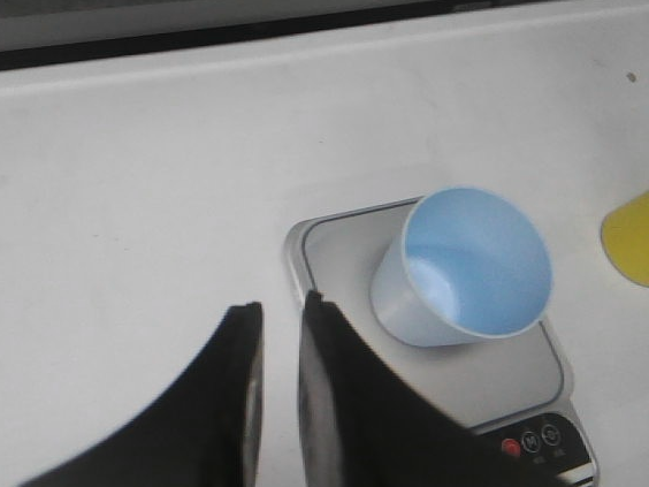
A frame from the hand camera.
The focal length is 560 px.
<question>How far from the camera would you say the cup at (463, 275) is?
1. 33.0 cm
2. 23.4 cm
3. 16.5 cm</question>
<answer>1</answer>
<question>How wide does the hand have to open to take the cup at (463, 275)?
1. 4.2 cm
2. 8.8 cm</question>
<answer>2</answer>
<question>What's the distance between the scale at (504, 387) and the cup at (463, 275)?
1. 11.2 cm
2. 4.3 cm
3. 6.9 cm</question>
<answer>3</answer>
